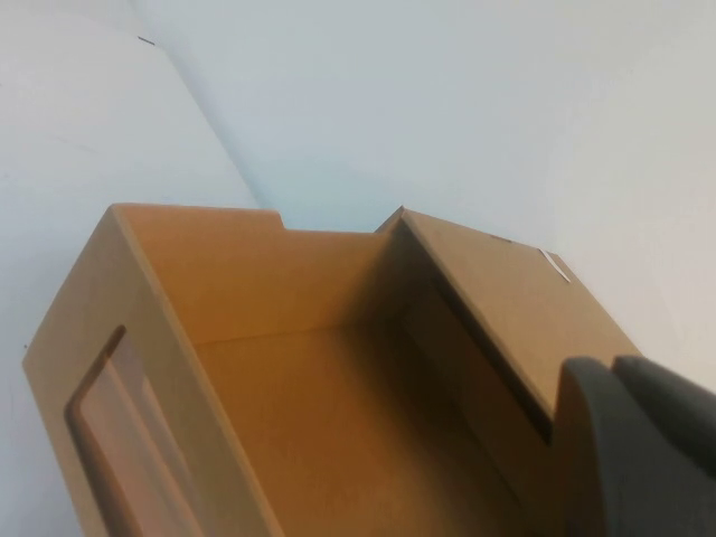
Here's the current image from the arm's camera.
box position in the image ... (x=303, y=425)
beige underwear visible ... N
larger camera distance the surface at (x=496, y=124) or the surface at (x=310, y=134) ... The surface at (x=310, y=134)
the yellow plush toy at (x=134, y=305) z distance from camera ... Not in the image
